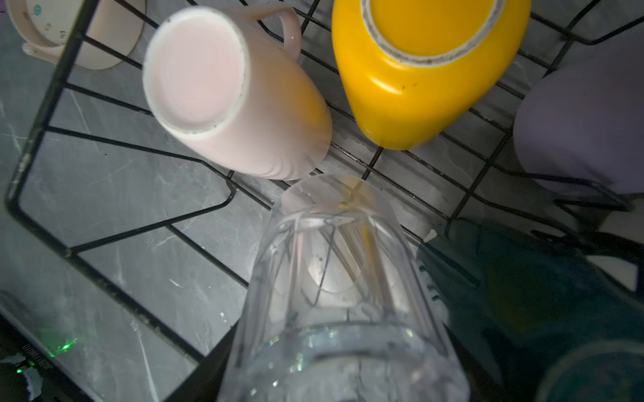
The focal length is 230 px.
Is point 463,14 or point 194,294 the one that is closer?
point 463,14

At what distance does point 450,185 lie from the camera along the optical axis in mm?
199

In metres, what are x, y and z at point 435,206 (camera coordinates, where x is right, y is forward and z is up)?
(0.088, 0.202, -0.010)

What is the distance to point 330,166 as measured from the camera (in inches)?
8.56

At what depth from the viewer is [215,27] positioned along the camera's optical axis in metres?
0.094

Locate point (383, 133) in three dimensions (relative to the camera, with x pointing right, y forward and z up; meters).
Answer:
(0.029, 0.143, 0.036)

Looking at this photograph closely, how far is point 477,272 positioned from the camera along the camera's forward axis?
110mm

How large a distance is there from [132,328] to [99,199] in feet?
0.479

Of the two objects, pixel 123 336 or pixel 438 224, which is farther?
pixel 123 336

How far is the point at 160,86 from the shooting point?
3.94 inches

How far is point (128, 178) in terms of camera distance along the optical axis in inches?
10.03

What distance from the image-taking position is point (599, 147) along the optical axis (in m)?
0.113

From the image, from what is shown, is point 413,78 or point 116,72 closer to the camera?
point 413,78

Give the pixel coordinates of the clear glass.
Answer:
(335, 278)

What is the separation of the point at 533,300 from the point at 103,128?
1.297 feet

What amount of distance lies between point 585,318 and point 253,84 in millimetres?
139

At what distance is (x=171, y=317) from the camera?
25.4 cm
